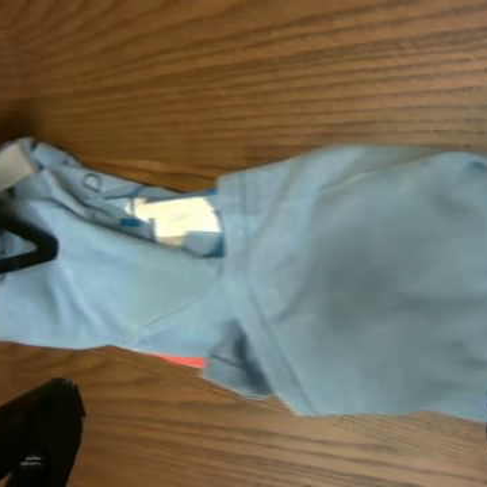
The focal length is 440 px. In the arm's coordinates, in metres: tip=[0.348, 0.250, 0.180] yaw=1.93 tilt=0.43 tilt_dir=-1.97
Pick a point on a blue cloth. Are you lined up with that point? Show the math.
Blue cloth: pixel (407, 286)
Where the gripper would land: (379, 264)
Error right in the image ≈ 0.016 m
Error up in the image ≈ -0.012 m
Image right, in the arm's axes = (cos(yaw), sin(yaw)) = (cos(1.93), sin(1.93)) = (-0.352, 0.936)
Image up, in the arm's axes = (-sin(yaw), cos(yaw)) = (-0.936, -0.352)
Move = error right · image right + error up · image up = 0.016 · (-0.352, 0.936) + (-0.012) · (-0.936, -0.352) = (0.006, 0.019) m
Target = tip + move = (0.348, 0.250) + (0.006, 0.019) = (0.354, 0.269) m
Distance to move = √(0.006² + 0.019²) = 0.01992 m
Lined up (within 0.02 m)? 0.01992 < 0.02, so yes
